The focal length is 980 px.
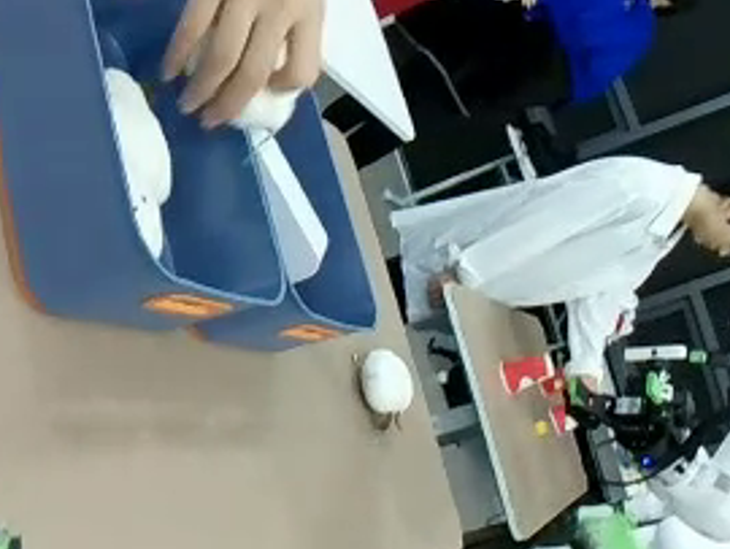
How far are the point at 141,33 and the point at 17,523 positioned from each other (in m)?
0.435

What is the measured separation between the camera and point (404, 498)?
107.5 centimetres

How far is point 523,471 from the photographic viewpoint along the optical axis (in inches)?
81.66

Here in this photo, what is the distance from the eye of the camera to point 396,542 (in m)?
1.005

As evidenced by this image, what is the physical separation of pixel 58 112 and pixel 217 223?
0.200m

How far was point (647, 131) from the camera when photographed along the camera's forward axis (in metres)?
4.128

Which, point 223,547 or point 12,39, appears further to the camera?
point 223,547

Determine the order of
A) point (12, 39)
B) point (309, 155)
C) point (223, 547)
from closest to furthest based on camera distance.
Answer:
point (12, 39), point (223, 547), point (309, 155)

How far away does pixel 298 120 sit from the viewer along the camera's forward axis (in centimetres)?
94.1

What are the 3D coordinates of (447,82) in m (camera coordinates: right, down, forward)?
(0.299, -0.685, 3.459)

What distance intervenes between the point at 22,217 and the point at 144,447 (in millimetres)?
177

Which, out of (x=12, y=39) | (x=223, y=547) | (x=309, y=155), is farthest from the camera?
(x=309, y=155)

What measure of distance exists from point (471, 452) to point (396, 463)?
109.7 centimetres

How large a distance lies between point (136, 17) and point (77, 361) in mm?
311

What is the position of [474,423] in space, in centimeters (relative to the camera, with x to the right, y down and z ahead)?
(23.5, 31.5, 206.3)

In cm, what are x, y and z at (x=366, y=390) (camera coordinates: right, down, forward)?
(0.2, 12.7, 106.8)

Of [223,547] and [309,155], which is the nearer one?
[223,547]

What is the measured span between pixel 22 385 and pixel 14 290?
5.9cm

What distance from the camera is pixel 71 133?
1.812 feet

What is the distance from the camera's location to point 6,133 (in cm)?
58.0

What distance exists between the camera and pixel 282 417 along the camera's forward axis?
854 millimetres

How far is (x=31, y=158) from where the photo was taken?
22.28 inches
